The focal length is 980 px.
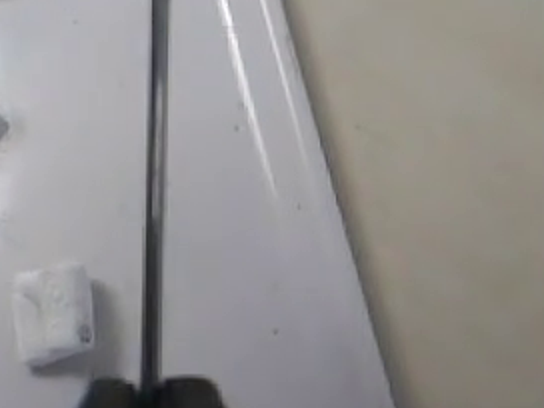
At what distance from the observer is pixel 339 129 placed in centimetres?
31.2

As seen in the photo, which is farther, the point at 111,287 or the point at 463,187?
the point at 463,187

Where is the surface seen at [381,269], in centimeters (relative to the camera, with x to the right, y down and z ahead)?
(3.2, 1.9, 30.0)

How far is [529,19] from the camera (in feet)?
1.08

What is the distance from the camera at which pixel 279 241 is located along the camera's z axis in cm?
29.2

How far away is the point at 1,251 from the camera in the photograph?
286 millimetres

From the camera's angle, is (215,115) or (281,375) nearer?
(281,375)

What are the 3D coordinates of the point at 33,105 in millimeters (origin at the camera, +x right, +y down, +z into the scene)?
(-74, -31, 299)

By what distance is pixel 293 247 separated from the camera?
29.1 centimetres

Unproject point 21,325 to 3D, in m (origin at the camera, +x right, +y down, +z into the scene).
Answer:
(-0.071, 0.034, 0.274)

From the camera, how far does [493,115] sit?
0.32m

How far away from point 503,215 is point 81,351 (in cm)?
13.3

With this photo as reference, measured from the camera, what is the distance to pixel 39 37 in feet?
1.00

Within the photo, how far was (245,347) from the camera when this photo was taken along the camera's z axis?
0.28 m

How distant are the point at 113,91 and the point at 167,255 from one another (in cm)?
5.5

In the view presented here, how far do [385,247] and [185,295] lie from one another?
0.205 ft

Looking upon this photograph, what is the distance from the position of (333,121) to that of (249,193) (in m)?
0.04

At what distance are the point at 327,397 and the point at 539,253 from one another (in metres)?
0.08

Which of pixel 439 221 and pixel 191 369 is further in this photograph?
pixel 439 221

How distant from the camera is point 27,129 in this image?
297mm

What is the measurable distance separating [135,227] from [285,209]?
4.5cm
